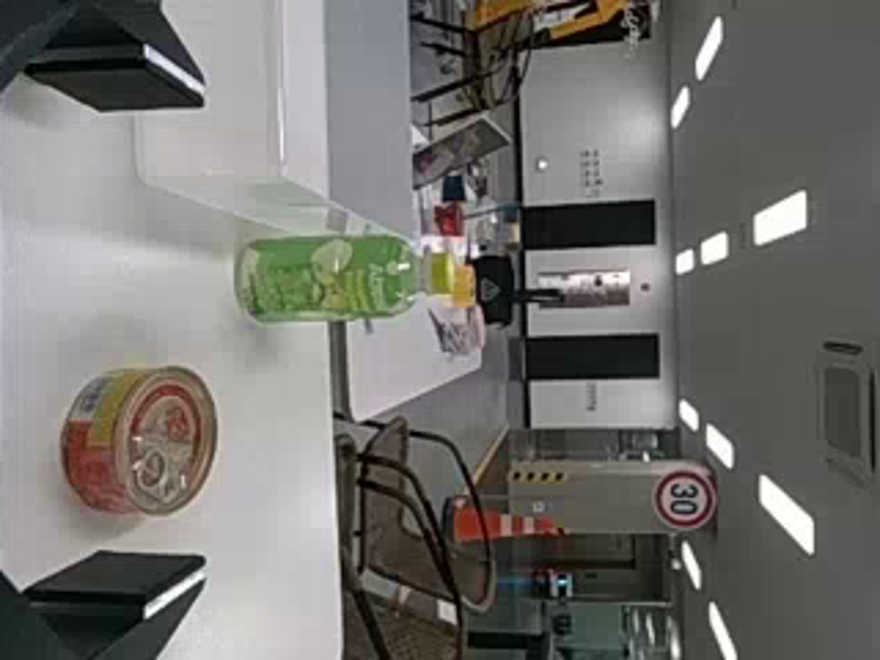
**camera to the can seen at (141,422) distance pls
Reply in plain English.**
The can seen at (141,422) appears at a camera distance of 29.0 centimetres.

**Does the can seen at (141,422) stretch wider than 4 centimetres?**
yes

